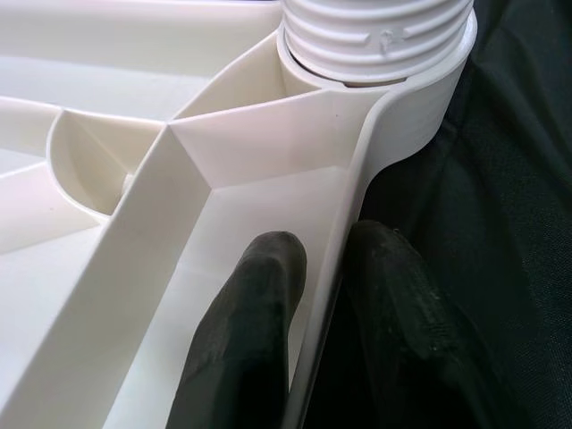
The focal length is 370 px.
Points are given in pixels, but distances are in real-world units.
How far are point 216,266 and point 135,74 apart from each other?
126 mm

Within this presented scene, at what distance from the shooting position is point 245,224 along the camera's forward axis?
13.3cm

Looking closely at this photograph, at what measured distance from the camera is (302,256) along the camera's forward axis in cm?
8.7

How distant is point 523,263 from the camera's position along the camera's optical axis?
0.334ft

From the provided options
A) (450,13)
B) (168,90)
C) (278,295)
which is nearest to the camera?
(278,295)

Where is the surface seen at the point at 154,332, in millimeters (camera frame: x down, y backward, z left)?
(42, -126, 48)

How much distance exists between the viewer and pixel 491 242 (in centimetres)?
10.9

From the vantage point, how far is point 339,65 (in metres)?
0.10

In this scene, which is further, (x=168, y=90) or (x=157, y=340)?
(x=168, y=90)

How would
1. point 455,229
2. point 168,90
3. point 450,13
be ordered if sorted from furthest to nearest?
point 168,90 → point 455,229 → point 450,13

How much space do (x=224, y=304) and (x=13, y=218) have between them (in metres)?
0.13

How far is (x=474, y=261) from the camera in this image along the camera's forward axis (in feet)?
0.35

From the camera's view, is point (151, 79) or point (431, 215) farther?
point (151, 79)

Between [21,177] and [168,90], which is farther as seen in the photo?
[168,90]

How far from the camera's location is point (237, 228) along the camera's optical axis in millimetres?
134

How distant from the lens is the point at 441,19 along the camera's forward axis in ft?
0.29

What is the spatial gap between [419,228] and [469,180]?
0.03 metres

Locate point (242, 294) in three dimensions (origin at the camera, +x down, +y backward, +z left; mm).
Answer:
(15, -66, 9)

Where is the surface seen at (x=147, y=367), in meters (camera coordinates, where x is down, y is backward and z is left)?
(0.052, -0.121, 0.048)

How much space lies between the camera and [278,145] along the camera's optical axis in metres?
0.13

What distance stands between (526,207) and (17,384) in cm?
14.6

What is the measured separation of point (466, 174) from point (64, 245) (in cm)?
16.0

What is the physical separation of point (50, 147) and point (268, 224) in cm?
8.3
